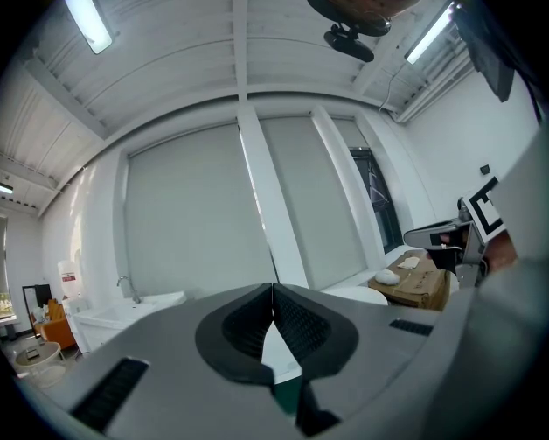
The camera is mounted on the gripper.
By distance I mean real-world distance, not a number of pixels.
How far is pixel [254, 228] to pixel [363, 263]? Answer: It comes to 126.1 centimeters.
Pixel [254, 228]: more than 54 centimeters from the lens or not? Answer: yes
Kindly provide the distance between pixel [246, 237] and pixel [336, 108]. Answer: Roughly 215.6 centimeters in a straight line.
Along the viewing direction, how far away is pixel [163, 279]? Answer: Roughly 96.2 centimeters from the viewpoint.
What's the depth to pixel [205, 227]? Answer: Estimated at 111.8 centimeters.
